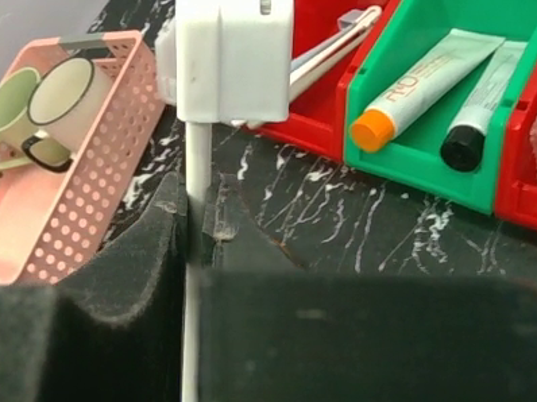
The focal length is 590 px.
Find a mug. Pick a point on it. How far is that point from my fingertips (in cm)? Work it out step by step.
Where the fingertips would meet: at (200, 188), depth: about 14.9 cm
Mug: at (6, 123), depth: about 67.8 cm
Ahead = object depth - fingertip depth = 67.8 - 14.9 = 52.9 cm
Right of the fingertips: about -25.5 cm
Down from the fingertips: about -1.3 cm
Distance = sqrt(ahead^2 + right^2 + down^2) = sqrt(52.9^2 + (-25.5)^2 + (-1.3)^2) = 58.7 cm
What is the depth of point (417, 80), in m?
0.45
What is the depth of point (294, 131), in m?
0.50
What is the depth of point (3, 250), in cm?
65.6
